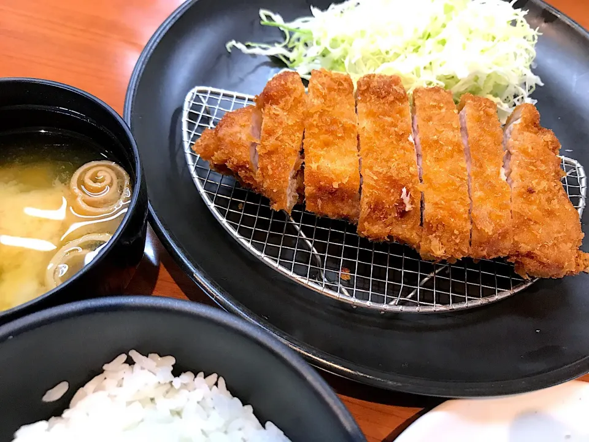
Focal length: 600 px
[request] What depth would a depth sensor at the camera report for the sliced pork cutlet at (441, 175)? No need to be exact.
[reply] 27 cm
